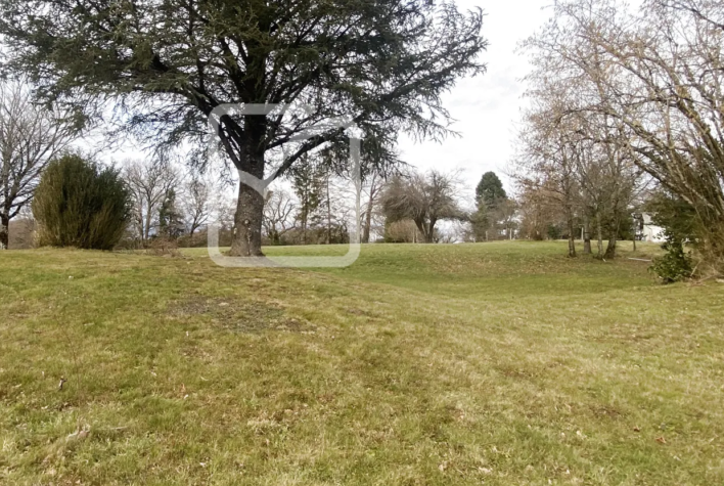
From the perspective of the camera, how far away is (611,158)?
19796 mm

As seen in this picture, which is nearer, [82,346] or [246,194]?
[82,346]

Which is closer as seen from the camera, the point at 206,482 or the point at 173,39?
the point at 206,482

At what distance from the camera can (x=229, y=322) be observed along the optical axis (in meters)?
5.70

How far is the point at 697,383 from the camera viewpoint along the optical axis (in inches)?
233

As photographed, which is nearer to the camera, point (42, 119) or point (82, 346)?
point (82, 346)

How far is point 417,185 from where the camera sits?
1635 inches

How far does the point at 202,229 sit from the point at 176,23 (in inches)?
832

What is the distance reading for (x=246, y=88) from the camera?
1015cm

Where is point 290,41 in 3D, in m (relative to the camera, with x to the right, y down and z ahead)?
(-1.45, -4.05, 9.14)

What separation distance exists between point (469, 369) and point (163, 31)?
7602 millimetres

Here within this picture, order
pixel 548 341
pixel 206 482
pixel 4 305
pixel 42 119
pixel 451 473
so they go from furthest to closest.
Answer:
pixel 42 119 → pixel 548 341 → pixel 4 305 → pixel 451 473 → pixel 206 482

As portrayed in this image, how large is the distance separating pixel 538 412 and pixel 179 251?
33.6ft

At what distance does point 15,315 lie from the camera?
5.00 metres

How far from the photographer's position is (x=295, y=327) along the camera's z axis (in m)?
5.83

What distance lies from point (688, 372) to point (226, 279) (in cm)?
611

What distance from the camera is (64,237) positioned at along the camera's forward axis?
10.6 metres

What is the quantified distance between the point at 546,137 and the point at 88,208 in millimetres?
12523

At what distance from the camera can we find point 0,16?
8.31 meters

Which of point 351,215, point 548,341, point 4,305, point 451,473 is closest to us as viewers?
point 451,473

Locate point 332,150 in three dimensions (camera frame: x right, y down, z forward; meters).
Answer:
(-0.79, -2.31, 11.75)

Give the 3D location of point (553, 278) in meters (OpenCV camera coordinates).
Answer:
(6.40, 1.08, 18.31)

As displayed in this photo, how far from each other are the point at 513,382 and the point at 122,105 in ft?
31.1
